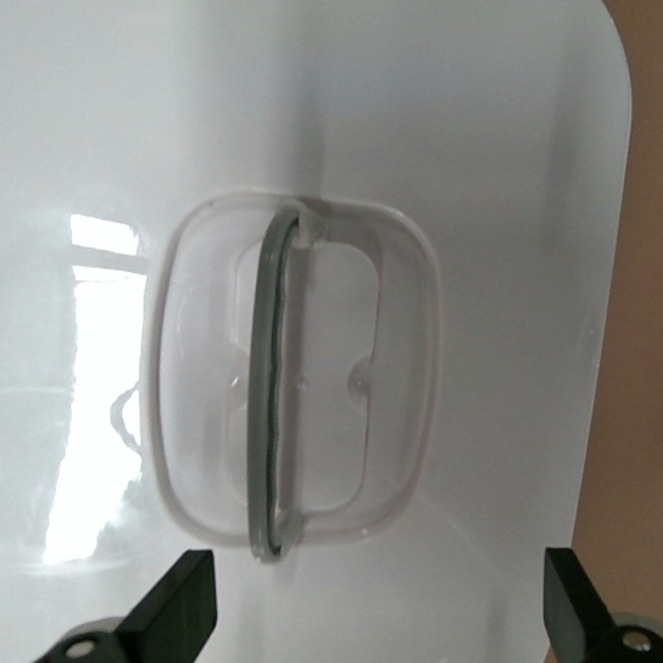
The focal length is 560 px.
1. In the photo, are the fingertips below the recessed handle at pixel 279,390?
Yes.
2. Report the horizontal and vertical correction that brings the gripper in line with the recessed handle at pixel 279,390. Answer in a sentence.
Move 5.1 cm to the left and 3.7 cm up to align with the recessed handle at pixel 279,390.
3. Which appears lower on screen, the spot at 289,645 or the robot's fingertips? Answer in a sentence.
In the image, the spot at 289,645 appears lower than the robot's fingertips.
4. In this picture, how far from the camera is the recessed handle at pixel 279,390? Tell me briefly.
24.9 cm from the camera.
